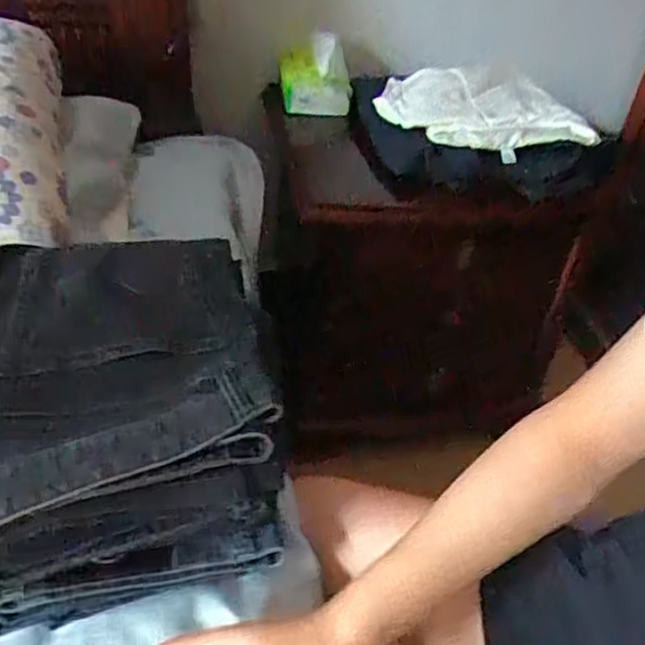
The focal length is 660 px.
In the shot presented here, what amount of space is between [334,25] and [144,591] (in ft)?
2.66

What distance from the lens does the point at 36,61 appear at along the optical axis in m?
0.71

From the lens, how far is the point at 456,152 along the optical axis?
0.88 meters

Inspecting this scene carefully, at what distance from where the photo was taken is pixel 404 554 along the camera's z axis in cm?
40.8

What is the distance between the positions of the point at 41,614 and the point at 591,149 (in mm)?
830

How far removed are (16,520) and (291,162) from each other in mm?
748

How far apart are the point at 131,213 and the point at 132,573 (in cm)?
42.5

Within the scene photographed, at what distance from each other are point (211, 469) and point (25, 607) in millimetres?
159

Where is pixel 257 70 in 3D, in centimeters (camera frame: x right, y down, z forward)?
(-9.5, -36.4, 94.8)

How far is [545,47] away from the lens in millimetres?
1092

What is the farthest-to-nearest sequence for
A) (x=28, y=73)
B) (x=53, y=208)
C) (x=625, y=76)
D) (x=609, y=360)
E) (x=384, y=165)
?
1. (x=625, y=76)
2. (x=384, y=165)
3. (x=28, y=73)
4. (x=53, y=208)
5. (x=609, y=360)

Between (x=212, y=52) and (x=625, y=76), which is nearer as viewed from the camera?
(x=212, y=52)

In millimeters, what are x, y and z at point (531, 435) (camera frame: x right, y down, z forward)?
(136, 74, 427)

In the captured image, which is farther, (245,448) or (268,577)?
(268,577)

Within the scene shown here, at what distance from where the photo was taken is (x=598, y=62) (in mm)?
1139

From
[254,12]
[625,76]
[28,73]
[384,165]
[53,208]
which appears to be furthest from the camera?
[625,76]

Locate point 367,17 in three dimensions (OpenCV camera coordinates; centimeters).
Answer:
(6.4, -43.4, 93.2)

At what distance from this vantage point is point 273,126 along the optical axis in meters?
1.15

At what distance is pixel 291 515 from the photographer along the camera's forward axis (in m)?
0.53

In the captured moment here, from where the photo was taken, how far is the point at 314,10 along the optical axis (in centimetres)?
86.5

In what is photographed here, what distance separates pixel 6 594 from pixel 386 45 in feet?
2.99

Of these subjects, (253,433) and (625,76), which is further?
(625,76)

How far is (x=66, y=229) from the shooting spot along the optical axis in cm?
58.6
